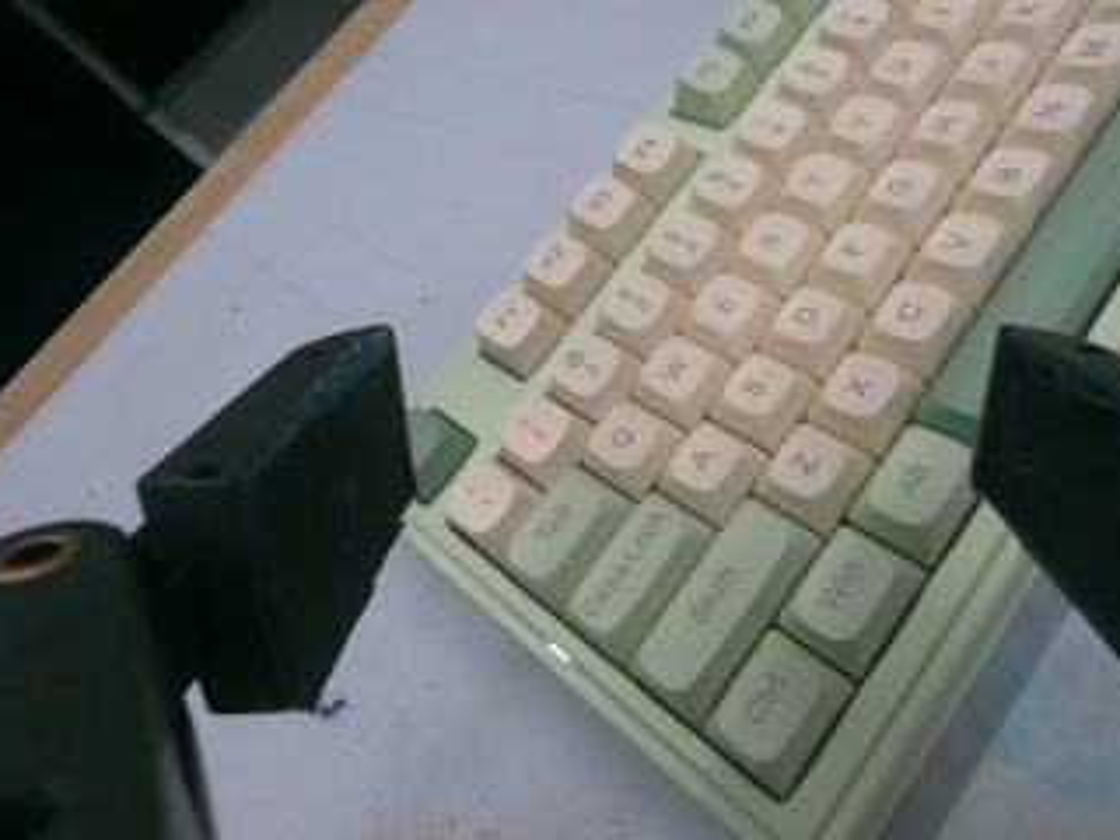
1. What's the distance from my viewpoint to the Ctrl key located at 785,698? Round it. Answer in a sentence.
The Ctrl key located at 785,698 sits 5 in from the camera.
2. Distance between the keyboard located at 915,173 and the Ctrl key located at 785,698 please
Round it. Answer in a sentence.
From the keyboard located at 915,173 to the Ctrl key located at 785,698 it is 4 in.
3. Does a 1.4 in opening suffice to grasp the Ctrl key located at 785,698 across its width? Return a boolean.
True
4. What's the camera depth reading for the keyboard located at 915,173? Round it. Answer in a sentence.
As far as I can tell, the keyboard located at 915,173 is 7 in from the camera.
